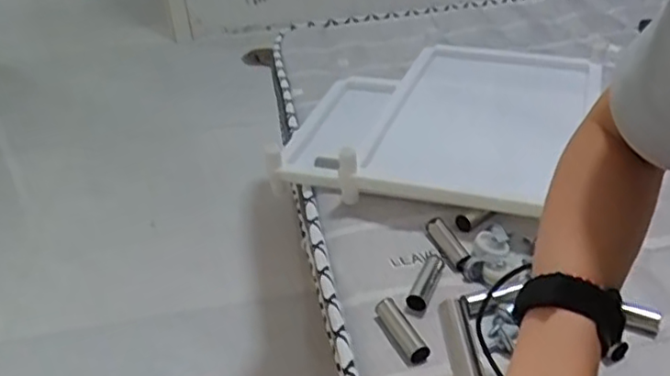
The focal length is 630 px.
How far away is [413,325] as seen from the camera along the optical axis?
0.67m

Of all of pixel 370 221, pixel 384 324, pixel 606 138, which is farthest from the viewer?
pixel 370 221

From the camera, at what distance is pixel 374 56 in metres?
1.30

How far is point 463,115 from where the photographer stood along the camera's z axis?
1.05 meters

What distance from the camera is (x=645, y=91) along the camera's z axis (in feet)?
1.11

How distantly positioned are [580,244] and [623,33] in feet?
3.55

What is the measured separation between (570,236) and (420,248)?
1.224 feet

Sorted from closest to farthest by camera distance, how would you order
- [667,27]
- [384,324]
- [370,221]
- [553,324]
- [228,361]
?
[667,27] < [553,324] < [384,324] < [370,221] < [228,361]

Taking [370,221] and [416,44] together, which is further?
[416,44]

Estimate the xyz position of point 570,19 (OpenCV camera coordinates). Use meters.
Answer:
(0.514, -0.367, 1.372)

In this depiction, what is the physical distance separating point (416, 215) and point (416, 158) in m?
0.19

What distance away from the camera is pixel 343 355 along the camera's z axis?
2.107 ft

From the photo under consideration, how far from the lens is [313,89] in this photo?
116.4 cm

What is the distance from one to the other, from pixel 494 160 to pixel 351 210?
34.0 cm

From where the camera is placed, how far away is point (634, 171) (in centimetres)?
42.0

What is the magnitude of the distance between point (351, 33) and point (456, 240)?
814 millimetres

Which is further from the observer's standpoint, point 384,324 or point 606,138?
point 384,324

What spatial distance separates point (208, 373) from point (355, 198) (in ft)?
2.04

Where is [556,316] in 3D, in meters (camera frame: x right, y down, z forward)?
(0.131, 0.076, 0.372)

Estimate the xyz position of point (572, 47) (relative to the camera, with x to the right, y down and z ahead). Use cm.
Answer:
(49.3, -29.3, 130.8)

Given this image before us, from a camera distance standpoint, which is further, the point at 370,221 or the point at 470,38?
the point at 470,38

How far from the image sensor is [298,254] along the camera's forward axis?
164.4cm

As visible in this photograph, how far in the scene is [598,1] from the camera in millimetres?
1443
